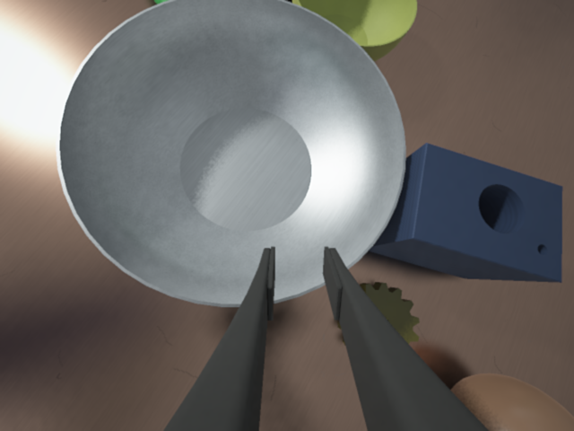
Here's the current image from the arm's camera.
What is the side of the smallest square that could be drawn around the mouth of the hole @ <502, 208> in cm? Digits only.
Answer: 2.7
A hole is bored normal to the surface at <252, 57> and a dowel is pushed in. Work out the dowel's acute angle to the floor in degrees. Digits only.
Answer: 46
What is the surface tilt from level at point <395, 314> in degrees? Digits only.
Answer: 0
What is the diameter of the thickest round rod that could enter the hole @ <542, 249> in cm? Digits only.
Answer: 0.6
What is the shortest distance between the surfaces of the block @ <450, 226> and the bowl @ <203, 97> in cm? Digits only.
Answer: 0.5
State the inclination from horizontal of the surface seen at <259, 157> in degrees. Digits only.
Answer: 0
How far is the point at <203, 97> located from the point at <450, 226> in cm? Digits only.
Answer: 18.0
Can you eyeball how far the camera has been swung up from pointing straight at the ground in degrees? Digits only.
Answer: 14
